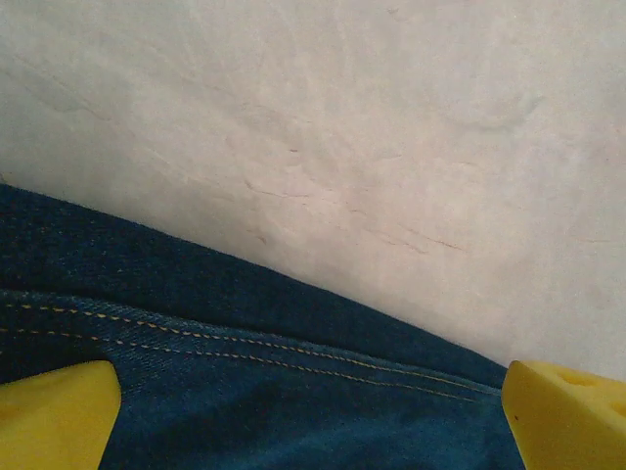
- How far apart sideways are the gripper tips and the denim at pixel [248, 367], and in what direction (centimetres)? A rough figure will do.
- 2cm to the left
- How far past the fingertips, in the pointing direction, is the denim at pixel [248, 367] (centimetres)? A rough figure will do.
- approximately 2cm
